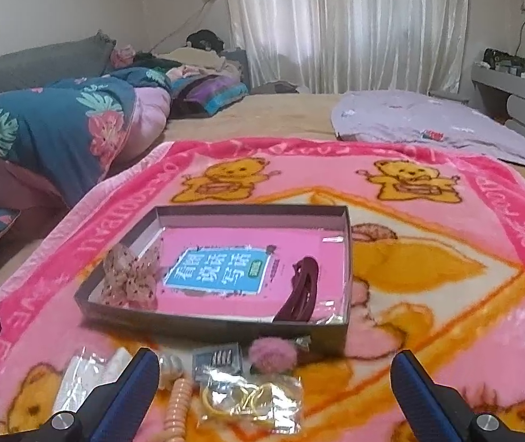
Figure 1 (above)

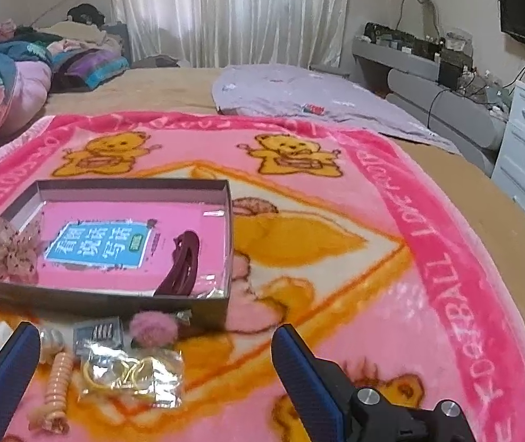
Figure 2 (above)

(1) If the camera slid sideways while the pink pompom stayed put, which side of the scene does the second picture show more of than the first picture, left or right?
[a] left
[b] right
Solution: [b]
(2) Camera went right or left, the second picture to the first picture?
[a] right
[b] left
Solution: [b]
